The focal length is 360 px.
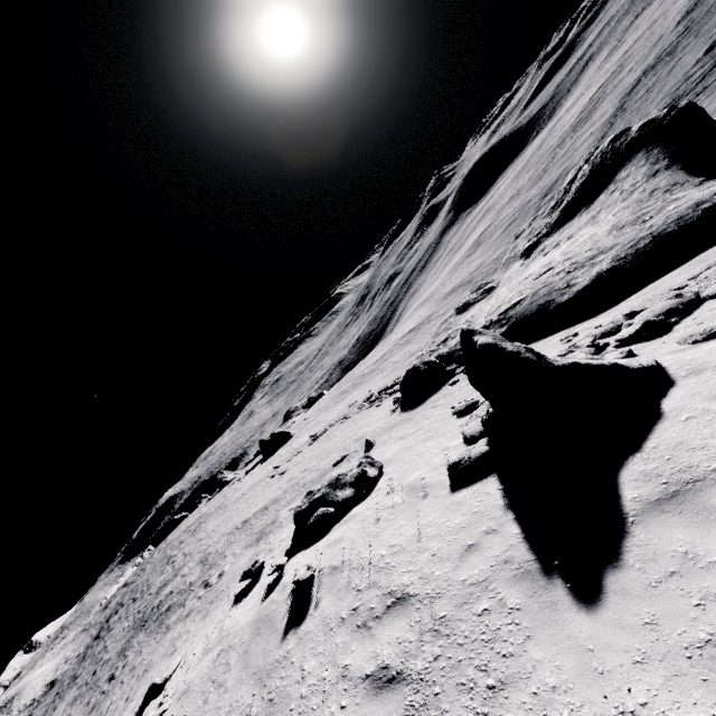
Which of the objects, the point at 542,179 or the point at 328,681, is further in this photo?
the point at 542,179

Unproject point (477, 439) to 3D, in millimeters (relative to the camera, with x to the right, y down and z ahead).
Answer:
(2933, 1997, 8812)

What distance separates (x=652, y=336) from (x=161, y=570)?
42249mm

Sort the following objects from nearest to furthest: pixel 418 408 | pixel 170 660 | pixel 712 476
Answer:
1. pixel 712 476
2. pixel 170 660
3. pixel 418 408

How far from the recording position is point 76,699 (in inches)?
875

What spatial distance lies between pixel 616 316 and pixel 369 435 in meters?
12.8

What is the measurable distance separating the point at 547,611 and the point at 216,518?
34.8 meters

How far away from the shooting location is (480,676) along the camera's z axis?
3.90 m

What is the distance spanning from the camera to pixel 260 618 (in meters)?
7.63

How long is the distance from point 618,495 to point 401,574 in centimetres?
354

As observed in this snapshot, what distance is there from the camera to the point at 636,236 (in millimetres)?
17141

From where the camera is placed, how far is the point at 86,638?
47719 millimetres

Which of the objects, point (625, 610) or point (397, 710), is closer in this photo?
point (625, 610)

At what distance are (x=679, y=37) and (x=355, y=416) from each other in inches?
2541

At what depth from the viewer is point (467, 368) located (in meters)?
9.53

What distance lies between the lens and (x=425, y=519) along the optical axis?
7105 mm

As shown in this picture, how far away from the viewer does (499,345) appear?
794 centimetres

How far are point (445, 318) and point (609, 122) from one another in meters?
40.3

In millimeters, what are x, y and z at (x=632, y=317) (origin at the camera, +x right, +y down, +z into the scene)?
(8421, -1252, 10977)

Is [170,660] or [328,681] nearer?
[328,681]

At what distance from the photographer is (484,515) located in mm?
6168

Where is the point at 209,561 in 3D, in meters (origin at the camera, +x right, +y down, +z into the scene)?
(-8.99, 12.31, 21.70)

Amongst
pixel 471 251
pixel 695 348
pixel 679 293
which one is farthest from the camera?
pixel 471 251
